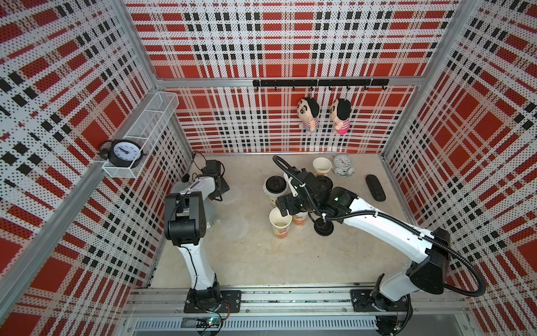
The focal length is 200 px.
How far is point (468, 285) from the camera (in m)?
0.730
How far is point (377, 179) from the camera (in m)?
1.081
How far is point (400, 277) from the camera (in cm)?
53.6
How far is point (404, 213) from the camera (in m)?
0.994
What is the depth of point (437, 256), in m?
0.407
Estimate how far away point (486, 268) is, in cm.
66.7
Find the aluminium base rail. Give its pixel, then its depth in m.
(457, 308), 0.735 m
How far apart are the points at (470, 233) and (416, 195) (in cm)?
31.0
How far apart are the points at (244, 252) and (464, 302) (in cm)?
84.8
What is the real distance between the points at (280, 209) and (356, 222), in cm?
25.2
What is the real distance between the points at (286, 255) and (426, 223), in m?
0.665
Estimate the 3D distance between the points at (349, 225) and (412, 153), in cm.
76.6
